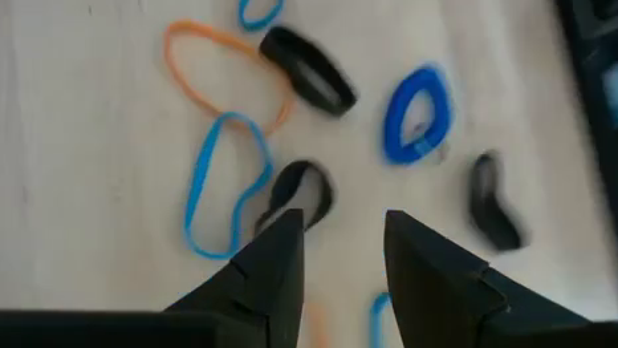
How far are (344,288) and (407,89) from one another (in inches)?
4.55

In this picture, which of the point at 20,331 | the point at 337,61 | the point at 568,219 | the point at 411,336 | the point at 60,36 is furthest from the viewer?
the point at 568,219

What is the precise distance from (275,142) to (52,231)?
0.364 feet

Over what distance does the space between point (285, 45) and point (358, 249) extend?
0.113 metres

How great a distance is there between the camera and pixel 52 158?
19.2cm

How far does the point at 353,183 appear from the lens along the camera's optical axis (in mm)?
234

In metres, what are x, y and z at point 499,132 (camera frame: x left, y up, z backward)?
(-0.118, 0.026, -0.266)

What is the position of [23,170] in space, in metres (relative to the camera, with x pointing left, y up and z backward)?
(0.128, 0.001, -0.188)

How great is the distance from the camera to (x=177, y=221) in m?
0.205

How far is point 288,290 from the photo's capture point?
73 mm

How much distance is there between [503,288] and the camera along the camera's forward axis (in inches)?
2.68

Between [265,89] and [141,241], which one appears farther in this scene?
[265,89]

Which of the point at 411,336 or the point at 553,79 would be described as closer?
the point at 411,336

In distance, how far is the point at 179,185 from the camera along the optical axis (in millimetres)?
207

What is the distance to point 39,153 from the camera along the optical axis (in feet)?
0.625

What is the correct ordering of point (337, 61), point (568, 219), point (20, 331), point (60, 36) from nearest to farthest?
point (20, 331)
point (60, 36)
point (337, 61)
point (568, 219)

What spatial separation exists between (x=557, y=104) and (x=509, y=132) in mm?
46

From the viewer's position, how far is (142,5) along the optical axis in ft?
0.691

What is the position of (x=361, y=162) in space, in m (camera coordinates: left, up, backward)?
(-0.029, 0.006, -0.237)

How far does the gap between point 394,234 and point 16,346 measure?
0.243ft

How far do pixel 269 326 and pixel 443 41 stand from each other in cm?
24.3

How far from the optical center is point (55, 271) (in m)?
0.188

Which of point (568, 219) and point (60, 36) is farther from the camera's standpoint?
point (568, 219)
